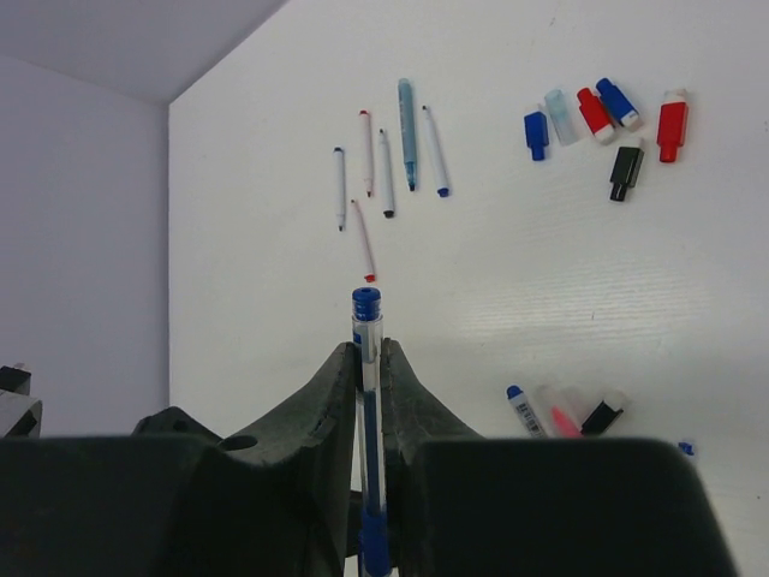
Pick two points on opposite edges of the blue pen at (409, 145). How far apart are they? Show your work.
Real span ≈ 10.6 cm
Opposite edges: (404, 78), (413, 190)
Apparent span = √((413 − 404)² + (190 − 78)²) = 112 px
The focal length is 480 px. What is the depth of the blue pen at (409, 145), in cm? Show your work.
Distance = focal length × real span / apparent span = 480 × 10.6 / 112 = 45.4 cm
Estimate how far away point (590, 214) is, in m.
0.317
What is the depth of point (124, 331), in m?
0.719
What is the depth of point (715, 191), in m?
0.270
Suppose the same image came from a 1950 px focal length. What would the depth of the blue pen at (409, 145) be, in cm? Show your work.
Distance = focal length × real span / apparent span = 1950 × 10.6 / 112 = 184.6 cm
